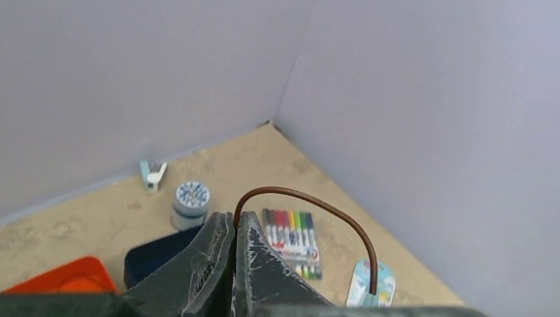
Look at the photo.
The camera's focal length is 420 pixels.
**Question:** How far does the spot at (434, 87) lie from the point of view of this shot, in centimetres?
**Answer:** 74.3 cm

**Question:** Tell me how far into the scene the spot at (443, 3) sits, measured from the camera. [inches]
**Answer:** 27.0 in

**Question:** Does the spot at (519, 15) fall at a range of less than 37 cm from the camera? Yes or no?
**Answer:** no

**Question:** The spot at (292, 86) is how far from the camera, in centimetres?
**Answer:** 99.1 cm

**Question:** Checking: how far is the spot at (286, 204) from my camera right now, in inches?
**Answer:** 33.8 in

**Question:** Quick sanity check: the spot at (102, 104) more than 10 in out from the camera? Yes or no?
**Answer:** yes

